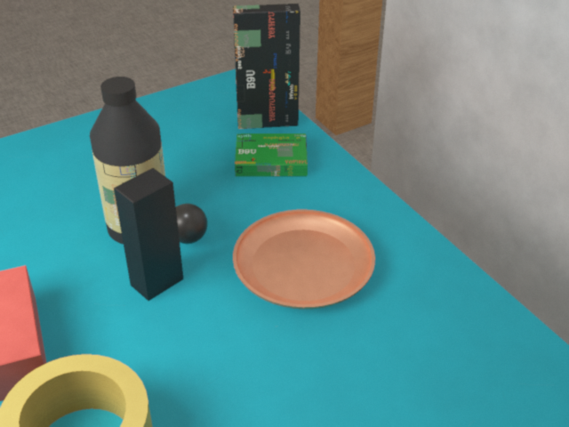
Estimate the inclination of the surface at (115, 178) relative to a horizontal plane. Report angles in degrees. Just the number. 90
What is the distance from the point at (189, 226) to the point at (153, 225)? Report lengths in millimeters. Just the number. 82
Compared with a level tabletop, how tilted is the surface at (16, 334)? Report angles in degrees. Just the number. 0
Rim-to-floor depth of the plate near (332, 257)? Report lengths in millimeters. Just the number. 11
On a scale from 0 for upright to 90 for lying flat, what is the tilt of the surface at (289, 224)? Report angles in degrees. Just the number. 66
